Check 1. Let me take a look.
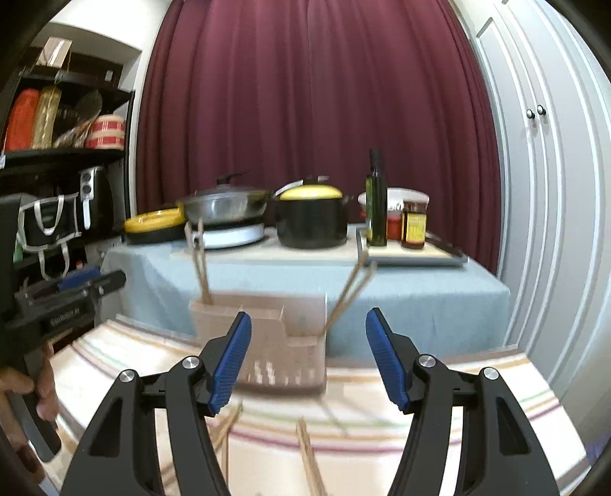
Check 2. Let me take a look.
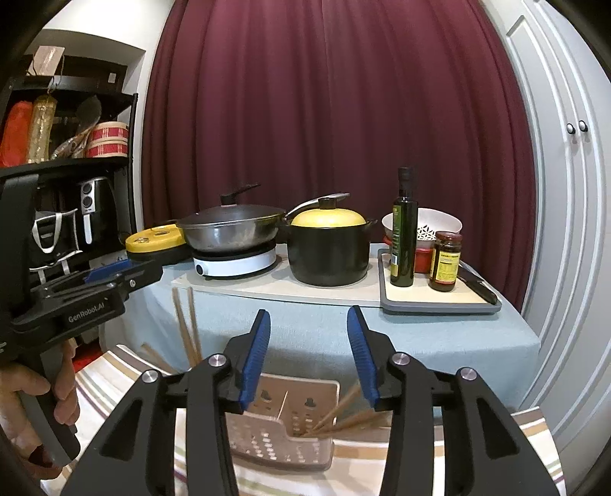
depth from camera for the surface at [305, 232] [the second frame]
It's about 54.3 centimetres away.

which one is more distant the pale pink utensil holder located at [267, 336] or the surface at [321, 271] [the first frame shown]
Probably the surface at [321, 271].

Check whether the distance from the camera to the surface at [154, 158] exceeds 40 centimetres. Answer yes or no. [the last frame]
Yes.

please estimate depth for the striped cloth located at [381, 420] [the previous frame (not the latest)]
24.9 centimetres.

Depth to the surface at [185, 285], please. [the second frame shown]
Approximately 59.0 centimetres.

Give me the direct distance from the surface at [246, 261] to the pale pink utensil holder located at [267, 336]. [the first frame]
I get 36.6 centimetres.

